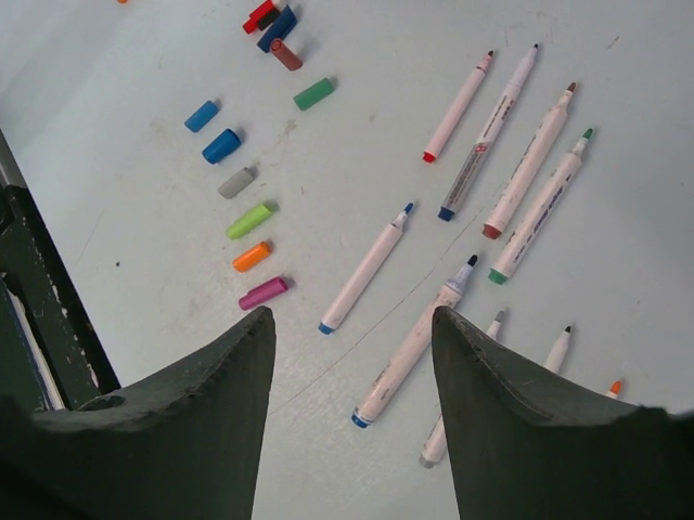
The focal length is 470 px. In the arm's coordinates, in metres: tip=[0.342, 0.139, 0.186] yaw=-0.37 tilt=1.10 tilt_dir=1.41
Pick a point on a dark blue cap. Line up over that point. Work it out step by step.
Dark blue cap: pixel (227, 143)
Going straight down, the gripper lands at: (454, 328)
Gap right in the picture ≈ -0.179 m
Gap up in the picture ≈ 0.156 m
Picture right, in the arm's axes = (cos(yaw), sin(yaw)) = (cos(-0.37), sin(-0.37)) = (0.932, -0.362)
Picture up, in the arm's axes = (-sin(yaw), cos(yaw)) = (0.362, 0.932)
Move = gap right · picture right + gap up · picture up = -0.179 · (0.932, -0.362) + 0.156 · (0.362, 0.932) = (-0.110, 0.210) m
Goal = tip + move = (0.342, 0.139) + (-0.110, 0.210) = (0.232, 0.349) m
Length of the move = √((-0.110)² + 0.210²) = 0.237 m
Already lined up (within 0.02 m)? 0.237 ≥ 0.02, so no
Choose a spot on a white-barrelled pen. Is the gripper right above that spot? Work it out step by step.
White-barrelled pen: pixel (389, 235)
Going straight down, the gripper lands at: (454, 328)
Gap right in the picture ≈ -0.041 m
Gap up in the picture ≈ 0.065 m
Picture right, in the arm's axes = (cos(yaw), sin(yaw)) = (cos(-0.37), sin(-0.37)) = (0.932, -0.362)
Picture up, in the arm's axes = (-sin(yaw), cos(yaw)) = (0.362, 0.932)
Move = gap right · picture right + gap up · picture up = -0.041 · (0.932, -0.362) + 0.065 · (0.362, 0.932) = (-0.015, 0.075) m
Goal = tip + move = (0.342, 0.139) + (-0.015, 0.075) = (0.327, 0.214) m
Length of the move = √((-0.015)² + 0.075²) = 0.076 m
Lined up (within 0.02 m)? 0.076 ≥ 0.02, so no
